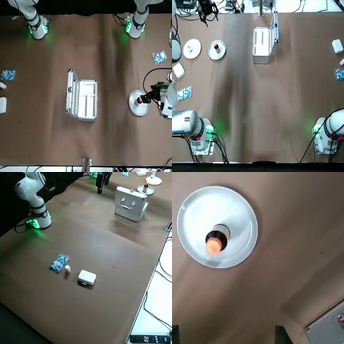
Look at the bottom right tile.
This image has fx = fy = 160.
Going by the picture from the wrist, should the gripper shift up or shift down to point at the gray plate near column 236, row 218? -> Up
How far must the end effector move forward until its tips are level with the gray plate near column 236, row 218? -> 0.232m
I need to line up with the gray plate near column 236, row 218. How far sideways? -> Right by 0.003m
